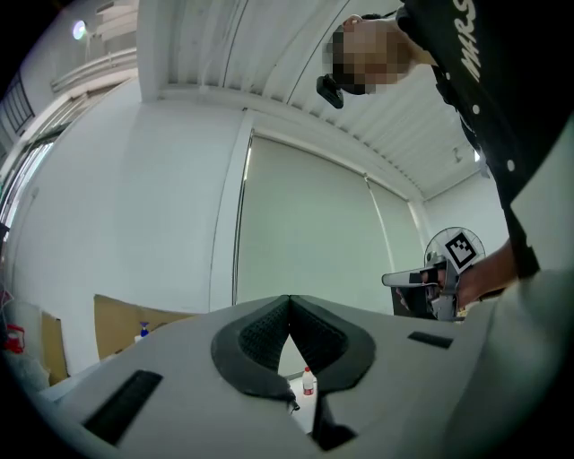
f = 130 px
Work out how far pixel (273, 283) is from the camera's viewpoint.

about 0.83 m

Which is closer to where the photo was taken from, pixel (404, 170) or pixel (353, 121)?

pixel (353, 121)

What's the depth of pixel (307, 127) in this frame?

about 1.28 m

In this photo, does pixel (326, 290) lie less than 2 m from the point the shot was taken from? Reply YES or NO.

YES

Pixel (311, 280) and pixel (397, 249): which of them is farther from the lens?

pixel (397, 249)

Roughly how far is pixel (404, 170) from pixel (397, 249) in the actual scene?

about 1.71 m

